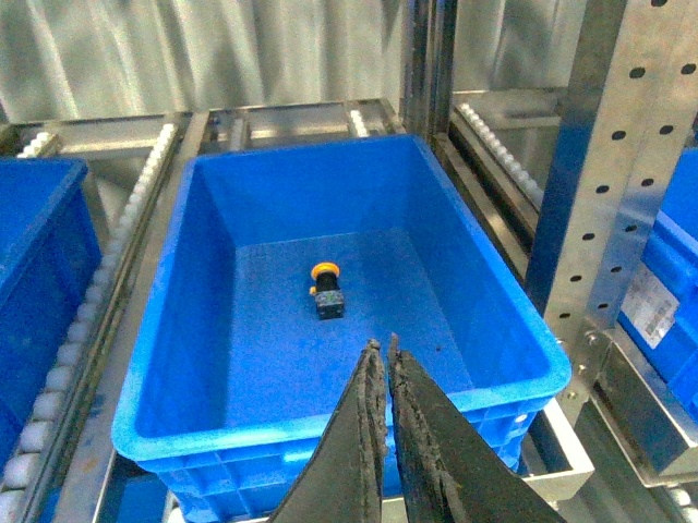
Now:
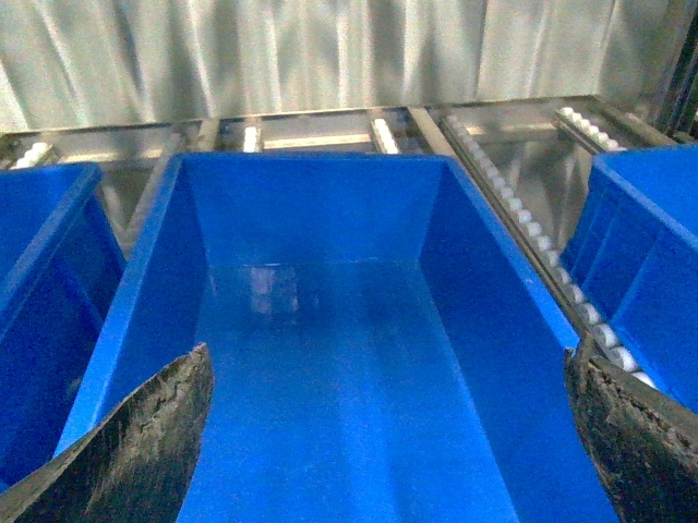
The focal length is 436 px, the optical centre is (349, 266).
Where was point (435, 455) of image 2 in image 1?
hidden
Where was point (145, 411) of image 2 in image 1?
on the gripper
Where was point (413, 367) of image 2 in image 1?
hidden
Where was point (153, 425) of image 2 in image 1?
on the gripper
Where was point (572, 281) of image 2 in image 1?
hidden
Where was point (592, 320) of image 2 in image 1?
hidden
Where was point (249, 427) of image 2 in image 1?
hidden
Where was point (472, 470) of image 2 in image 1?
hidden
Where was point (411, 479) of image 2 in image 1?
hidden
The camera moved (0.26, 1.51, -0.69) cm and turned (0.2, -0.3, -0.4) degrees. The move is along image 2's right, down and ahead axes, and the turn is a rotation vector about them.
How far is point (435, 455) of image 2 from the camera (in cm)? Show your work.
In image 1: hidden, so can't triangulate
Estimated depth ≈ 42.6 cm
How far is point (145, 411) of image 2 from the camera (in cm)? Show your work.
In image 1: it moves with the camera, so can't triangulate
Estimated depth ≈ 7.8 cm
